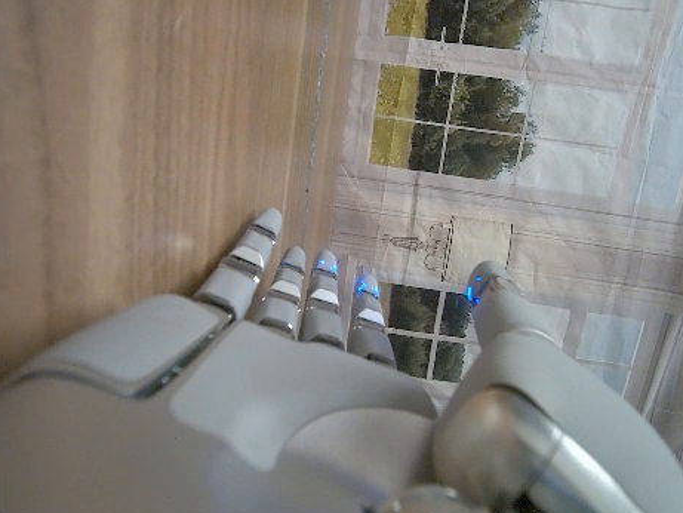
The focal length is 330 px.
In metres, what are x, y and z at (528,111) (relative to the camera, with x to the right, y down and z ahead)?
(0.314, -0.223, 0.540)

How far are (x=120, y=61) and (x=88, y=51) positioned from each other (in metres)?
0.010

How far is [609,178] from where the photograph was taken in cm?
54.1

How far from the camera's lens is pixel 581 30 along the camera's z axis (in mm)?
515

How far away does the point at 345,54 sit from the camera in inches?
18.11

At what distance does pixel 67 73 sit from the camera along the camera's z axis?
0.248 ft

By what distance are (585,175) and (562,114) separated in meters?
0.104

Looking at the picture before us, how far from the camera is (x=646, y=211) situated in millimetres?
543

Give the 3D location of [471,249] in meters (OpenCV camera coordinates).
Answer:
(0.236, -0.011, 0.580)

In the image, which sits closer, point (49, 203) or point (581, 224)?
point (49, 203)

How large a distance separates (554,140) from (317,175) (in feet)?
1.413

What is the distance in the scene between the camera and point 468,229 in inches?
22.70

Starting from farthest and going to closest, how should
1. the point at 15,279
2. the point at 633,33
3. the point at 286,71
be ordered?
the point at 633,33
the point at 286,71
the point at 15,279

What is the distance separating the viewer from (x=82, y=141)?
8.1cm

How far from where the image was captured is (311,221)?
384 millimetres

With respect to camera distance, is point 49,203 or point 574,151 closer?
point 49,203

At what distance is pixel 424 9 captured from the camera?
54.0cm

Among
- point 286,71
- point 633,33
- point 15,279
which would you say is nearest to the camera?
point 15,279

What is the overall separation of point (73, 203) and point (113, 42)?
0.038 meters

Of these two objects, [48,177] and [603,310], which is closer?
[48,177]

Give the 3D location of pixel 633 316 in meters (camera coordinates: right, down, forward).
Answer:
(0.533, 0.101, 0.569)

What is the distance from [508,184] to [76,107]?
60.1cm
